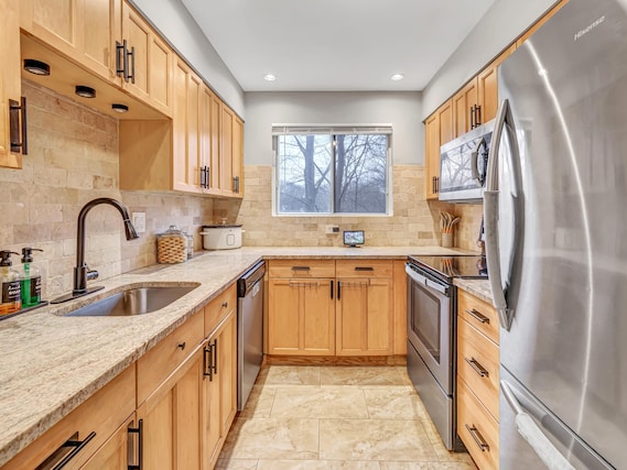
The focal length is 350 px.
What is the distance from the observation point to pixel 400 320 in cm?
285

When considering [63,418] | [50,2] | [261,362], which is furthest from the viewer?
[261,362]

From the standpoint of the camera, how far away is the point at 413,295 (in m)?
2.55

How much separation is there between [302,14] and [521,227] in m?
1.96

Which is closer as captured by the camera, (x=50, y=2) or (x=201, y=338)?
(x=50, y=2)

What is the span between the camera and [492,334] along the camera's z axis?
147 cm

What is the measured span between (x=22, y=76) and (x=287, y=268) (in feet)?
6.56

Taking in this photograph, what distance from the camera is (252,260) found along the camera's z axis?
2.50 metres

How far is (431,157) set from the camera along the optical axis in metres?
3.32

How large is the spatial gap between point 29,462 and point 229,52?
2.80 metres

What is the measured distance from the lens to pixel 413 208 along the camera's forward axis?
3531mm

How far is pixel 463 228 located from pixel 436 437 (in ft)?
6.11

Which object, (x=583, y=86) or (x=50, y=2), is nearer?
(x=583, y=86)

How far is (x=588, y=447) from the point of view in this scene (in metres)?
0.79

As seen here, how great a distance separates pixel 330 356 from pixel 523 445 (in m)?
1.94

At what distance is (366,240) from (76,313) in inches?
104

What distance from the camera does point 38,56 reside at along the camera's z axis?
1165 mm

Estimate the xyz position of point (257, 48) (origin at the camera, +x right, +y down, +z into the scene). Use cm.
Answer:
(-43, -143, 265)

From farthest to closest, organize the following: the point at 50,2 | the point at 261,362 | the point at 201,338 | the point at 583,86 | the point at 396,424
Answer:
1. the point at 261,362
2. the point at 396,424
3. the point at 201,338
4. the point at 50,2
5. the point at 583,86

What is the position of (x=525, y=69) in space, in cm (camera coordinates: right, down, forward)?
(63, -49, 103)

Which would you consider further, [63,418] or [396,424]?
[396,424]

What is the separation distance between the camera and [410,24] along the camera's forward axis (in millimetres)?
2341

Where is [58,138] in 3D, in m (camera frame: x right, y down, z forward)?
(-1.11, -0.42, 1.52)
